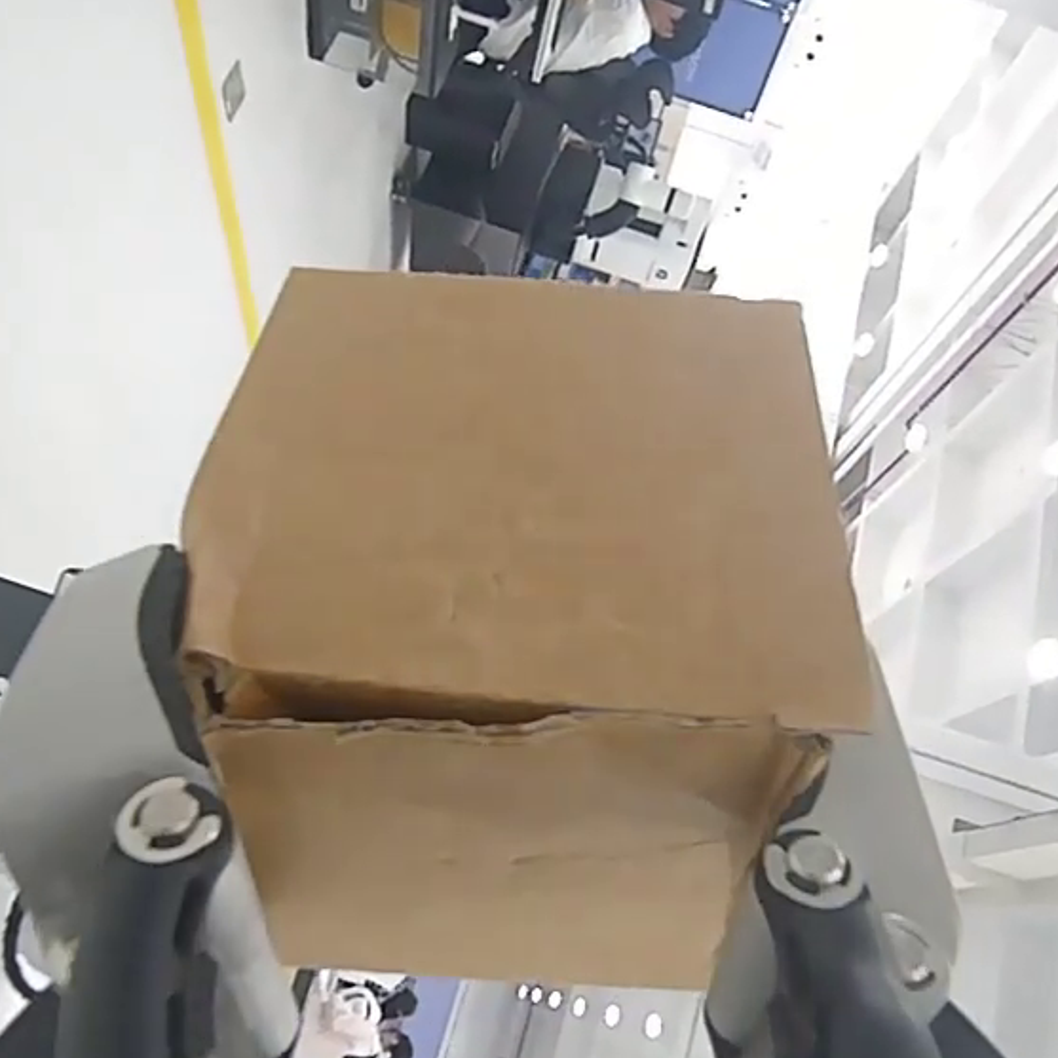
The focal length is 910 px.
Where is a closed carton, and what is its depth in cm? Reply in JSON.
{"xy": [525, 540], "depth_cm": 10.5}
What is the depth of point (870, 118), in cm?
730.3
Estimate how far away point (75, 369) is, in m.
2.204
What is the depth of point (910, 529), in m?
8.697
